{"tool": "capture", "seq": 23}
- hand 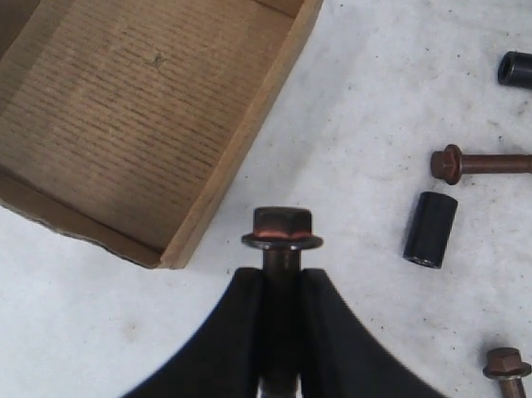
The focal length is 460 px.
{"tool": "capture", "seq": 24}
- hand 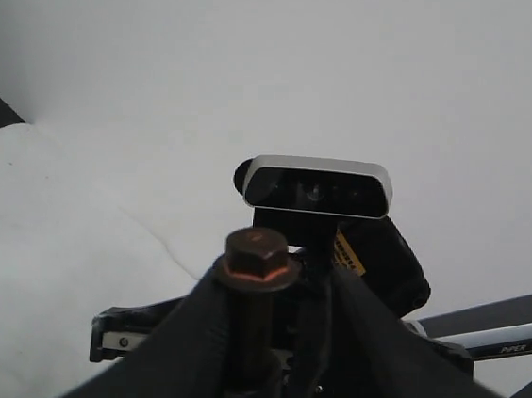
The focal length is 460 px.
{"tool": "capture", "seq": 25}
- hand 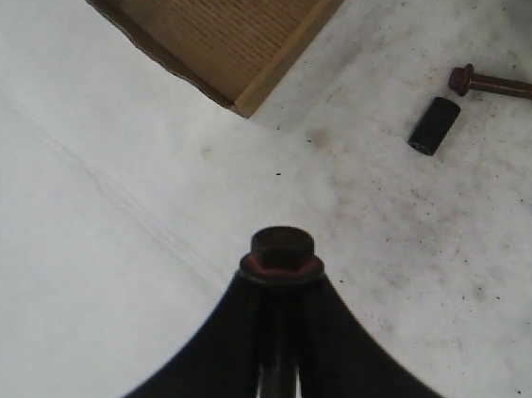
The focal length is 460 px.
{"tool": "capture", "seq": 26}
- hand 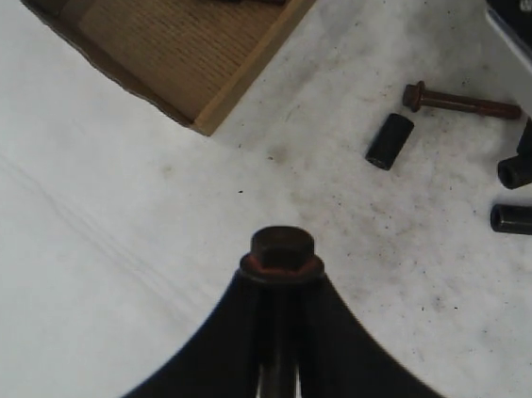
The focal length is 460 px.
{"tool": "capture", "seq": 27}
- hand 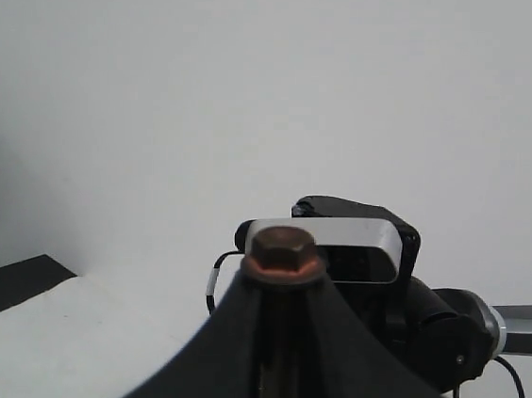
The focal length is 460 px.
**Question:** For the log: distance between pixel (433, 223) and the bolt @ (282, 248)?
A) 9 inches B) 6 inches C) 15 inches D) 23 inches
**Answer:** D

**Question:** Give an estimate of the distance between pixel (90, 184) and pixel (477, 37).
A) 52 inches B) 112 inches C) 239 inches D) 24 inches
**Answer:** D

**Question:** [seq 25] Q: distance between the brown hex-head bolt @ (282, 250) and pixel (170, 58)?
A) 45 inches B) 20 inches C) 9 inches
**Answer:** C

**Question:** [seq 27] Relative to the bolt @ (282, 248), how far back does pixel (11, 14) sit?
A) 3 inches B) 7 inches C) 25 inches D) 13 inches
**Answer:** C

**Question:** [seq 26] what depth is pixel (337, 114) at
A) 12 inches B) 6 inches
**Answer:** A

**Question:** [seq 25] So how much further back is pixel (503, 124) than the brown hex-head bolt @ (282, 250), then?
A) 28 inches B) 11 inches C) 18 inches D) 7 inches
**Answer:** D

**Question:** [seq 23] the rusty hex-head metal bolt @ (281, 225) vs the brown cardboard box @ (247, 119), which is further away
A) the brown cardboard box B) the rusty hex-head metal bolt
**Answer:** A

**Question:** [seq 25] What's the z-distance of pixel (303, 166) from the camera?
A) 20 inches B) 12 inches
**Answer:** B

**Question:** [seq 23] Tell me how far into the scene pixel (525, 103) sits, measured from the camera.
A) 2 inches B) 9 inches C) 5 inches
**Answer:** B

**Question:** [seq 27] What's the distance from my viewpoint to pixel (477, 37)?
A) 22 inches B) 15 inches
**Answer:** A

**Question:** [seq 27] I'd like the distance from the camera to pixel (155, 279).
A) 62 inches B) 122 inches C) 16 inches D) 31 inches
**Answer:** D

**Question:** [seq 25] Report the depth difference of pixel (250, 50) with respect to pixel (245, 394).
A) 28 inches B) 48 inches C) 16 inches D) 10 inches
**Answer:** D

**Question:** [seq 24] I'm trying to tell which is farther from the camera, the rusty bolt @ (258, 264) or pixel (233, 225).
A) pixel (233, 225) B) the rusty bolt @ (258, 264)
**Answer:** A

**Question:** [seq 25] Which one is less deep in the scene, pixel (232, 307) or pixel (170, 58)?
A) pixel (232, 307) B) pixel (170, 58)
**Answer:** A

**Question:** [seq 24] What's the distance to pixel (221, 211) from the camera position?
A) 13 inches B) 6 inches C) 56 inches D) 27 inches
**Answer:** D

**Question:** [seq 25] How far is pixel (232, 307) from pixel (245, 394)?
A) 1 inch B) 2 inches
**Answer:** A

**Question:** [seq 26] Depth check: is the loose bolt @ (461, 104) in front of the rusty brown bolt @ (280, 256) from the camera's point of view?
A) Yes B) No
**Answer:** B

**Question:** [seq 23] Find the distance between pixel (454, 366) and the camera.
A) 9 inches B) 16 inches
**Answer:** A

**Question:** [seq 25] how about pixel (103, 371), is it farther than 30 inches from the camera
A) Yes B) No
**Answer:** B

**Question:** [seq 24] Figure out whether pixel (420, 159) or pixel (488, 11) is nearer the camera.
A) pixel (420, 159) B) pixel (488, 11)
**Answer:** B

